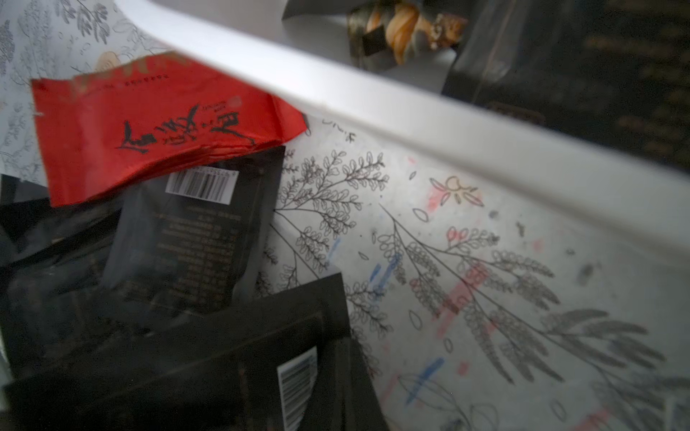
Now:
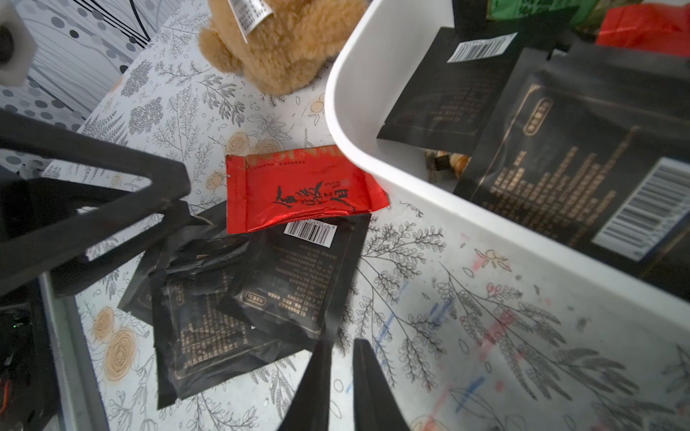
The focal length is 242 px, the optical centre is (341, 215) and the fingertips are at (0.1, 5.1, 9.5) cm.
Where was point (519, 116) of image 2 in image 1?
out of view
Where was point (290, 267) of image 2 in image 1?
[176, 239]
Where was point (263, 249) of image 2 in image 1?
[139, 219]
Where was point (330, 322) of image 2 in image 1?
[243, 306]
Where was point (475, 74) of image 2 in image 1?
out of view
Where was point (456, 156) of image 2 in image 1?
[398, 23]
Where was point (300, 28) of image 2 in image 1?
out of view
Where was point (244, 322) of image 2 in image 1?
[126, 322]
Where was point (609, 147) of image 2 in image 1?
out of view
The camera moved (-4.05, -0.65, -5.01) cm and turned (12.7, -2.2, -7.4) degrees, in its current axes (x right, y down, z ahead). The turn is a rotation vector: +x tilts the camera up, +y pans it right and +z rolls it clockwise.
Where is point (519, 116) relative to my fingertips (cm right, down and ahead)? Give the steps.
Match in image 1: out of view, so can't triangulate
Depth by eye ≈ 10.8 cm
Right of the camera ≈ 7.9 cm
Down from the camera ≈ -4.1 cm
Offset = (right, down, depth) − fingertips = (7.9, -4.1, 10.8) − (0.1, 5.1, 9.5) = (7.8, -9.2, 1.3) cm
Between the fingers? no
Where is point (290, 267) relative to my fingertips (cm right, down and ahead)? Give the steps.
Match in image 1: (176, 239)
Lens distortion: small
Corrected for the turn = (176, 239) rotated by (-12.7, 2.2, 7.4) degrees = (178, 272)
Shift in x = 178 − 290 = -112 px
Pixels from centre = 178 − 341 = -163 px
Depth = (focal length × move right − pixels from centre × move ahead) ÷ shift = (242 × (-4.05) − (-163) × (-5.01)) ÷ (-112) = (-980.1 − 816.63) ÷ (-112) = -1796.73 ÷ (-112) = 16.0 cm
Right of the camera ≈ -3.4 cm
Down from the camera ≈ 3.2 cm
Offset = (right, down, depth) − fingertips = (-3.4, 3.2, 16.0) − (0.1, 5.1, 9.5) = (-3.5, -1.9, 6.5) cm
Between the fingers? no
